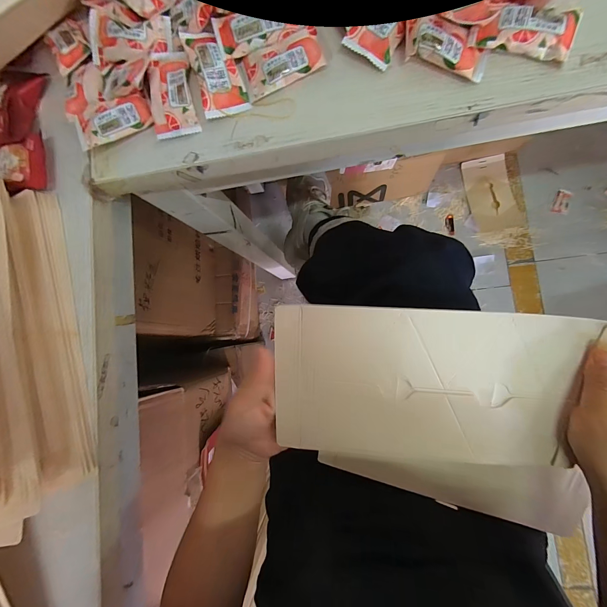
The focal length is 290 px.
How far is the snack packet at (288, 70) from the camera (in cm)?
24.0
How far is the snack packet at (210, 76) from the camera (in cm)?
24.5
